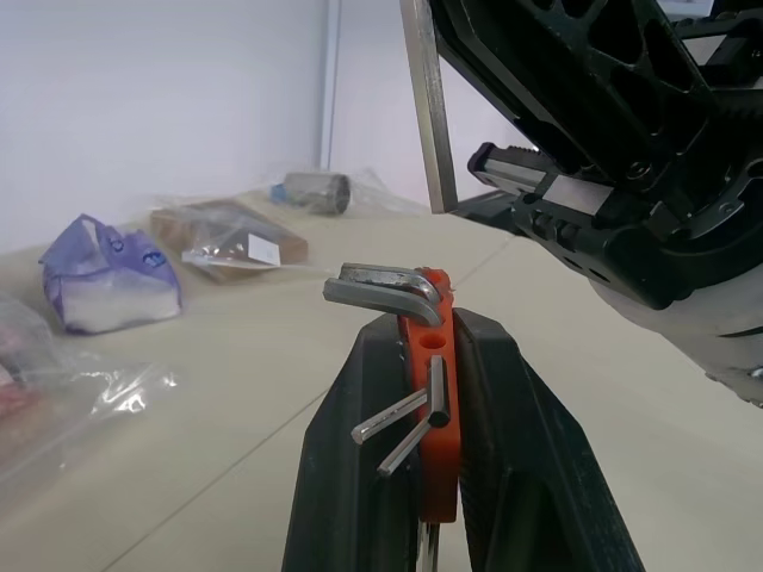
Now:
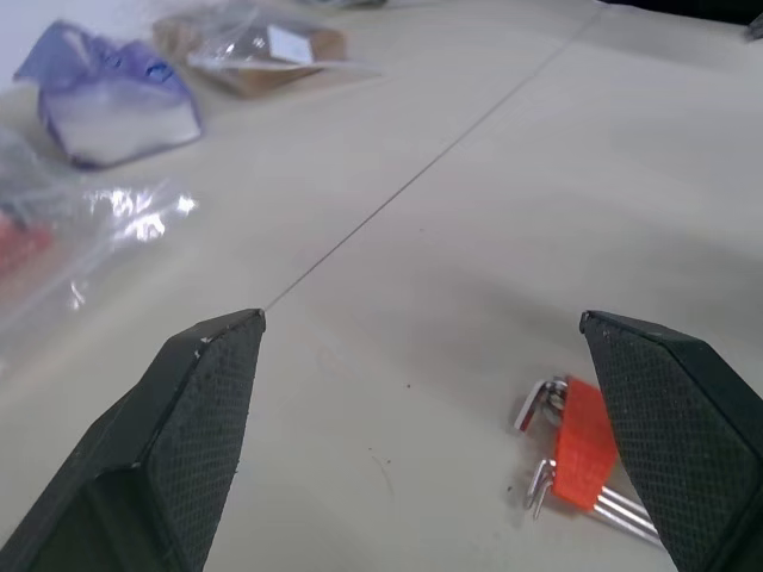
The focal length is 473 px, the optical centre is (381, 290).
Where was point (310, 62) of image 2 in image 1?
[278, 264]
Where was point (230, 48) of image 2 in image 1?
[216, 250]
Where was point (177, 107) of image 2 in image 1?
[165, 293]
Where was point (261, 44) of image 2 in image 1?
[241, 248]
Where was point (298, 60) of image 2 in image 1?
[269, 261]
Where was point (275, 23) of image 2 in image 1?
[255, 231]
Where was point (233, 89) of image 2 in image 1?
[210, 275]
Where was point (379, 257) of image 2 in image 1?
hidden
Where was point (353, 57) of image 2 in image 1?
[313, 262]
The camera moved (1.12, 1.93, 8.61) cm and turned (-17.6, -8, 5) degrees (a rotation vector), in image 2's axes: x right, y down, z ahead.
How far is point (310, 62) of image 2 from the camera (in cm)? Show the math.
Same point in image 1: (278, 264)
Lens distortion: small
Without the rotation = (278, 264) rotated by (17.6, 8, -5) degrees = (333, 120)
Shift in y = 120 - 62 = 58 px
Pixels from centre = 120 - 290 = -170 px
Depth = (focal length * move down - pixels from centre * move ahead) / shift = (473 * 1.93 - (-170) * 8.61) / 58 = (912.89 - (-1463.7)) / 58 = 2376.59 / 58 = 41.0 cm
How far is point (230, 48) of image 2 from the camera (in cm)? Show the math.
Same point in image 1: (216, 250)
Lens distortion: small
Without the rotation = (216, 250) rotated by (17.6, 8, -5) degrees = (269, 112)
Shift in y = 112 - 48 = 64 px
Pixels from centre = 112 - 290 = -178 px
Depth = (focal length * move down - pixels from centre * move ahead) / shift = (473 * 1.93 - (-178) * 8.61) / 64 = (912.89 - (-1532.58)) / 64 = 2445.47 / 64 = 38.2 cm
